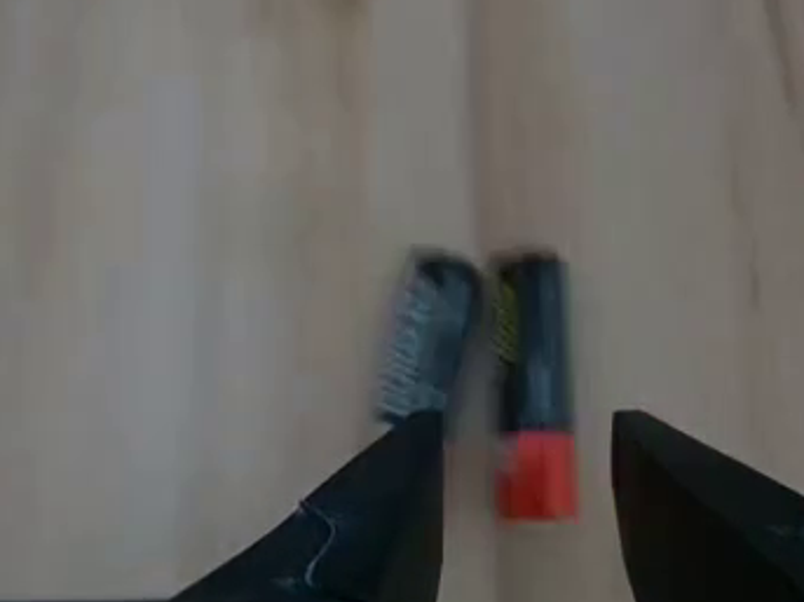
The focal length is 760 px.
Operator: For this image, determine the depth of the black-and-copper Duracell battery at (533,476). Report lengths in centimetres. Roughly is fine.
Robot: 13
